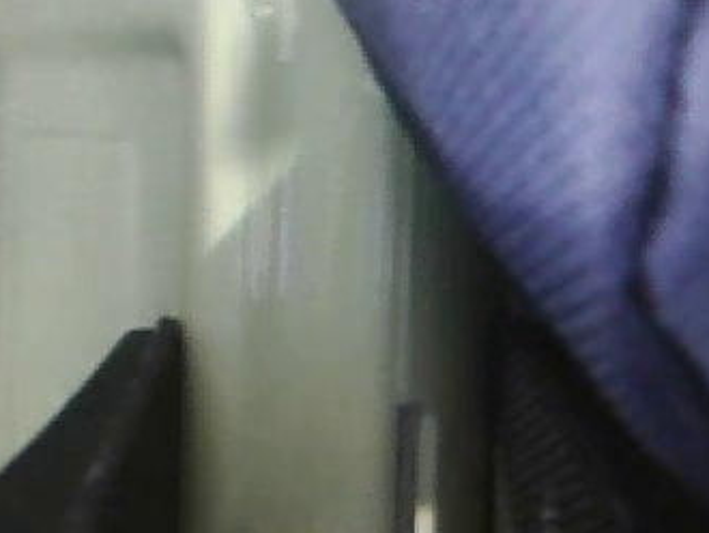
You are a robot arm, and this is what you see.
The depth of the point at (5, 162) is 13.9 centimetres.
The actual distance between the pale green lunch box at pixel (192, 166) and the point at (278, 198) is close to 1.3 centimetres.
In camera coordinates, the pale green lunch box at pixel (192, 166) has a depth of 11.1 centimetres.
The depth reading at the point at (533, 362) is 10.5 centimetres.
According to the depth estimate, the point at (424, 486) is 10.5 centimetres from the camera.
